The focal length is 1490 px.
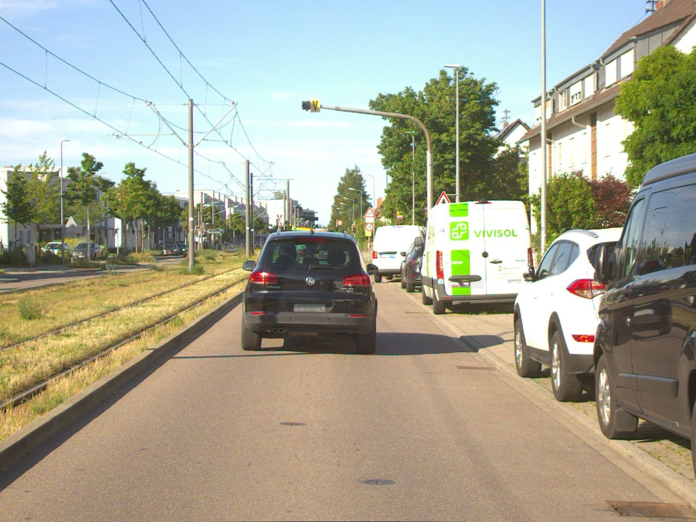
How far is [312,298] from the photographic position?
1919 cm

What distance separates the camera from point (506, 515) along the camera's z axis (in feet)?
27.7

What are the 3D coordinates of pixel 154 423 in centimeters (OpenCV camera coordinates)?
(-161, 134, 1237)

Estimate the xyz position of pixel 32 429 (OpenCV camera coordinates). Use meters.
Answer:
(-2.46, 1.30, 11.60)

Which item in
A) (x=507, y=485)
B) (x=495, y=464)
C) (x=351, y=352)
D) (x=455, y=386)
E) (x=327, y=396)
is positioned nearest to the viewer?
(x=507, y=485)

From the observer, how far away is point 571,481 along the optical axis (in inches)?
384

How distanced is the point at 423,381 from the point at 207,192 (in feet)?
149

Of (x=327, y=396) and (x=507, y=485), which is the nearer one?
(x=507, y=485)

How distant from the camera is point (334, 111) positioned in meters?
46.2

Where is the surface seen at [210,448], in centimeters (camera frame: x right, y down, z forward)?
(-101, 137, 1092)

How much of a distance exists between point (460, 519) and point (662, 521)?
1142 mm

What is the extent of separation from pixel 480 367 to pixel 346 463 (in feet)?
28.5

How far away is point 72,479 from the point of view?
9407mm

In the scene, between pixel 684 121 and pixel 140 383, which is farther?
pixel 684 121

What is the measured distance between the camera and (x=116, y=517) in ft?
26.9

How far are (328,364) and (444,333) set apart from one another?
6.57 metres

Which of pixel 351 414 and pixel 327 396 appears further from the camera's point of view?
pixel 327 396

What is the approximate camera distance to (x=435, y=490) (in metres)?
9.30

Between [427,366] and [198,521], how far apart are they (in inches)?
426

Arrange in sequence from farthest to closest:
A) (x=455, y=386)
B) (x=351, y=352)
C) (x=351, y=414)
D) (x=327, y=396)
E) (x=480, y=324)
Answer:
(x=480, y=324) → (x=351, y=352) → (x=455, y=386) → (x=327, y=396) → (x=351, y=414)

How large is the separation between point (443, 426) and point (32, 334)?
40.4 ft

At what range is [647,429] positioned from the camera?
11095 millimetres

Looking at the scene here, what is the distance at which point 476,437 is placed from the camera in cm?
1194
